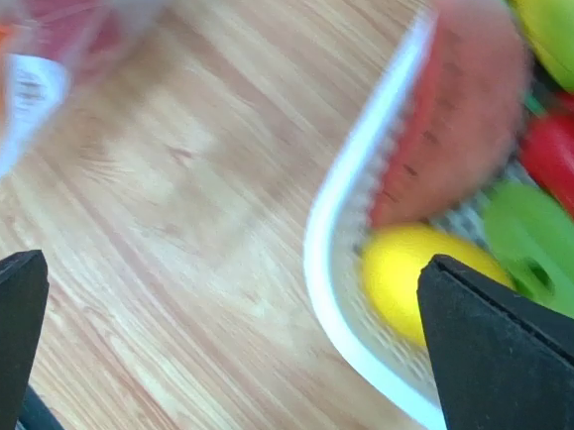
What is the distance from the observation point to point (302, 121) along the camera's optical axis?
0.424 metres

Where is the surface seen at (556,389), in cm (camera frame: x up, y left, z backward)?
(-2.3, -3.6, -9.0)

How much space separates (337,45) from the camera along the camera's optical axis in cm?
42.0

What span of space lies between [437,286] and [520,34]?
0.718 feet

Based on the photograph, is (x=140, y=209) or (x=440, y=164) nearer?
(x=440, y=164)

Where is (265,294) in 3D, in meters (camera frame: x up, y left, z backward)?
(-0.053, 0.016, -0.427)

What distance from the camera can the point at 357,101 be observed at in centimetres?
41.7

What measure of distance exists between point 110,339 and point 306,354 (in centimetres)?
14.1

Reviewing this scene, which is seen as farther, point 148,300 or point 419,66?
point 148,300

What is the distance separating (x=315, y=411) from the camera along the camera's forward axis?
418 millimetres

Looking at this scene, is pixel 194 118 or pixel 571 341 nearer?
pixel 571 341

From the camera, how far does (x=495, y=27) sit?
30.7 centimetres

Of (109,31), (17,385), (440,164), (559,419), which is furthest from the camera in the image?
(109,31)

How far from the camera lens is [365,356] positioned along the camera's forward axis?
325 mm

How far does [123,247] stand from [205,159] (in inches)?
3.42

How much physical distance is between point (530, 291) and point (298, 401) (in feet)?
0.538

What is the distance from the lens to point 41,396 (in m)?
0.459

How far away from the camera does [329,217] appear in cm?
33.0

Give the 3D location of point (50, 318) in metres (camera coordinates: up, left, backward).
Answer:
(-0.076, 0.175, -0.459)

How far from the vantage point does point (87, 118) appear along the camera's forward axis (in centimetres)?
45.6

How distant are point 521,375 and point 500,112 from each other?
0.266 m

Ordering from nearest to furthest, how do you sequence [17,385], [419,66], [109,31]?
[17,385]
[419,66]
[109,31]

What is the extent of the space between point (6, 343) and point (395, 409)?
325 millimetres
